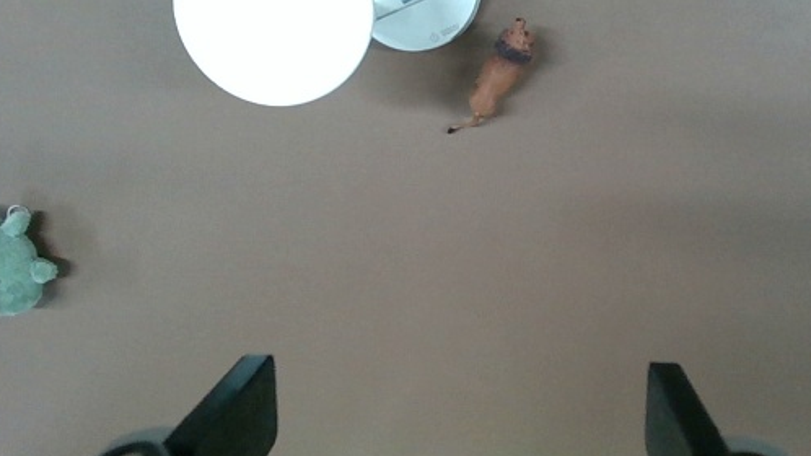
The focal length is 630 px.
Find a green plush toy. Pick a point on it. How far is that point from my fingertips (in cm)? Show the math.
Where the fingertips would meet: at (462, 398), depth ≈ 16.4 cm
Green plush toy: at (13, 276), depth ≈ 63.9 cm
Ahead = object depth - fingertip depth = 63.9 - 16.4 = 47.5 cm
Right of the fingertips ≈ -48.8 cm
Down from the fingertips ≈ 5.6 cm
Straight-line distance = √(ahead² + right² + down²) = √(47.5² + (-48.8)² + 5.6²) = 68.3 cm
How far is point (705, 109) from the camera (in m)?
0.595
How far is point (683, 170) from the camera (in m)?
0.608
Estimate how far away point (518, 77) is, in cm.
54.8
